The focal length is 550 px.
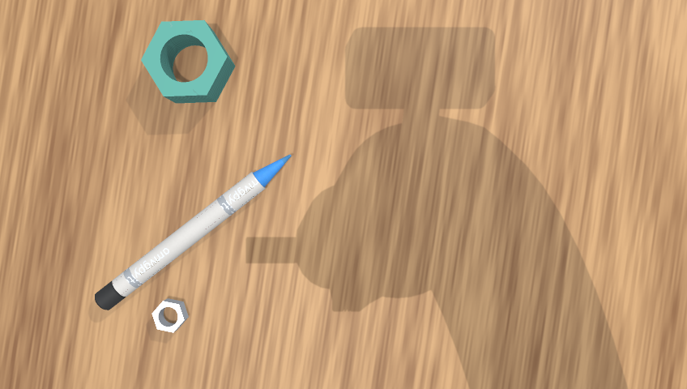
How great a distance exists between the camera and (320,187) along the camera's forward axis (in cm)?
25.1

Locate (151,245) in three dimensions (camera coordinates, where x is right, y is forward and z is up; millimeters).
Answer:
(-87, 252, -23)

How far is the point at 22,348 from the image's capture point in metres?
0.252

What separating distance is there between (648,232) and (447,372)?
11.0cm

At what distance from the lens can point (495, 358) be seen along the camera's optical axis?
24.9cm

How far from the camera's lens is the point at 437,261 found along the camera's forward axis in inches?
9.85

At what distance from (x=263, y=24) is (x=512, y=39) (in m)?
0.113

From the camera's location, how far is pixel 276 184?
251 millimetres

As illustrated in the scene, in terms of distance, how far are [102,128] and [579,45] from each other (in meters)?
0.220

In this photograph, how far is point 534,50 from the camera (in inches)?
9.86

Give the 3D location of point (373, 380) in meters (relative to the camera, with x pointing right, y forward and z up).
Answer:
(0.014, 0.250, -0.084)

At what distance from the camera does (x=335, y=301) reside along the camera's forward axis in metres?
0.251

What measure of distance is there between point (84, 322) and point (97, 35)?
131 mm

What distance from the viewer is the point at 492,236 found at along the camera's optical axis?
0.820 ft
